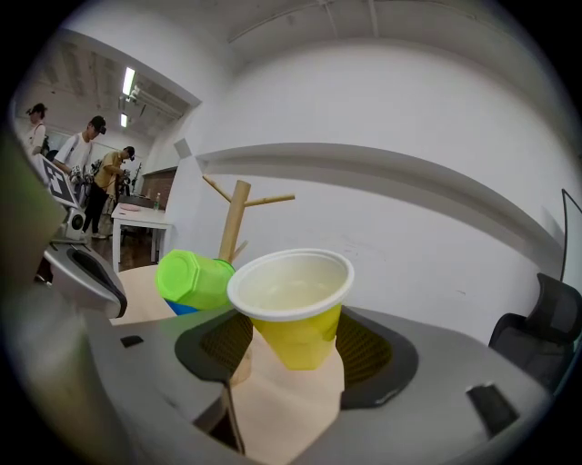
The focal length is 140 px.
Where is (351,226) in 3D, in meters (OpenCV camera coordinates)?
(0.303, -0.038, 0.667)

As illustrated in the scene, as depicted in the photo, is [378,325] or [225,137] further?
[225,137]

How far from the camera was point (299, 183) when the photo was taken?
2.633 feet

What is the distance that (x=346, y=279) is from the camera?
0.261 feet

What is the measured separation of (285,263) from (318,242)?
63.7 centimetres

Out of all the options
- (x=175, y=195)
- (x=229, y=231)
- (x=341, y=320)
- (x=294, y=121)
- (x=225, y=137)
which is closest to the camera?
(x=341, y=320)

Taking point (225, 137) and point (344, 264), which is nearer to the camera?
point (344, 264)

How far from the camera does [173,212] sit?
1.19 m

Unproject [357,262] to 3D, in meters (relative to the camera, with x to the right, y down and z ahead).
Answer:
(0.329, 0.144, 0.641)

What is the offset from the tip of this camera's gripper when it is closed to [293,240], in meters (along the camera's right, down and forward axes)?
(0.015, -0.017, 0.689)

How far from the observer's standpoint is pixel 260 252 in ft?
2.91

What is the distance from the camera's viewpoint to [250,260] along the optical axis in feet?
3.01

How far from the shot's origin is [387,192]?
0.60 meters

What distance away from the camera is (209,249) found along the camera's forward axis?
1.12 meters

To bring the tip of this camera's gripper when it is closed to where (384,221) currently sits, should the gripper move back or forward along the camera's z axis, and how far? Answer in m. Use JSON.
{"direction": "forward", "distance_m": 0.493}

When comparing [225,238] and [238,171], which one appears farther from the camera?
[238,171]

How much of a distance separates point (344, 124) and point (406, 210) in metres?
0.52

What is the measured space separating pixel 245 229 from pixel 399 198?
37.98 inches

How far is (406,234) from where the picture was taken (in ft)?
1.80

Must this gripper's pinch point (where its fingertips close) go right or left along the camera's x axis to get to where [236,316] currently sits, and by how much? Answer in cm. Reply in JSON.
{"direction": "left", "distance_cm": 3.1}

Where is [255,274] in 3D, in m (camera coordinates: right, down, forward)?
(-0.030, 0.033, 0.106)

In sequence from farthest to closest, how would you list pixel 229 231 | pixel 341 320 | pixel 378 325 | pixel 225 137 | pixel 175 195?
pixel 175 195, pixel 225 137, pixel 229 231, pixel 341 320, pixel 378 325

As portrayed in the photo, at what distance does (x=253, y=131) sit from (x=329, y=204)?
735mm

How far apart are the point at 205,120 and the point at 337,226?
1709 mm

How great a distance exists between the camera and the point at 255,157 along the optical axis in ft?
3.19

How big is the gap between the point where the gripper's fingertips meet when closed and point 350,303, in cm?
68.3

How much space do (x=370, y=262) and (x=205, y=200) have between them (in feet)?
4.75
